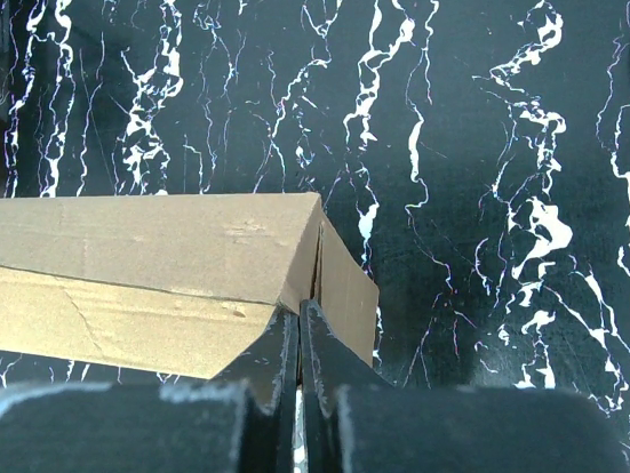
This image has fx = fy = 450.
does the point at (x=300, y=96) sit closer to the lens than the point at (x=389, y=291) does
(A) Yes (B) No
B
Is the point at (x=455, y=366) out past 50 cm from the camera?
(A) No (B) Yes
A
What depth does the camera see the point at (x=583, y=56) at?
(A) 32.7 cm (B) 11.8 cm (C) 19.6 cm
A
Tell me how far into the scene the point at (x=611, y=409) sits, measured from the camera.
(A) 292.7 cm (B) 60.6 cm (C) 27.6 cm (D) 133.2 cm
C
Tell me which of the point at (x=479, y=217) and the point at (x=0, y=251) is more distant from the lens.
(A) the point at (x=0, y=251) (B) the point at (x=479, y=217)
B
how far away is the point at (x=389, y=291) from the point at (x=583, y=56)
(A) 21.9 cm (B) 32.9 cm
A
